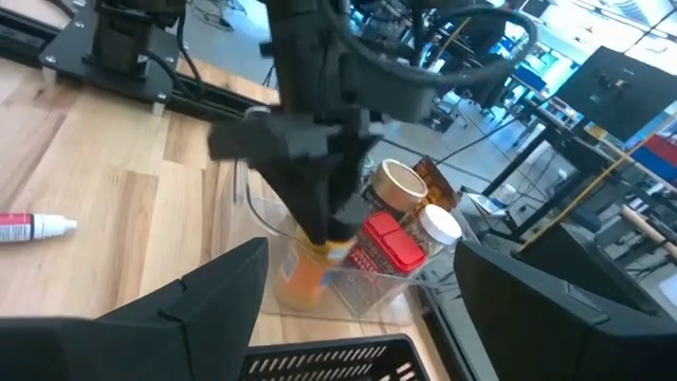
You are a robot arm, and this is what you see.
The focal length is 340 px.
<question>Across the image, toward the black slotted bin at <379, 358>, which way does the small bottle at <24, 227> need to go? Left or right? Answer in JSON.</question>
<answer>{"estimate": "right"}</answer>
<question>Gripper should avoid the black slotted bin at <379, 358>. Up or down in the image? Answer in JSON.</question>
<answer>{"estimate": "up"}</answer>
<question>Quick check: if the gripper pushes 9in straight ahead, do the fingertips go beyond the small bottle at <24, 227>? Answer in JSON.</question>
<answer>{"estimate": true}</answer>
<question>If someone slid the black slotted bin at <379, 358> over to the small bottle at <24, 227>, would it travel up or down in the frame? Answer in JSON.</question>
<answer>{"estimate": "up"}</answer>
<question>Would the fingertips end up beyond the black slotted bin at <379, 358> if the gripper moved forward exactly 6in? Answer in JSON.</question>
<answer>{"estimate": true}</answer>
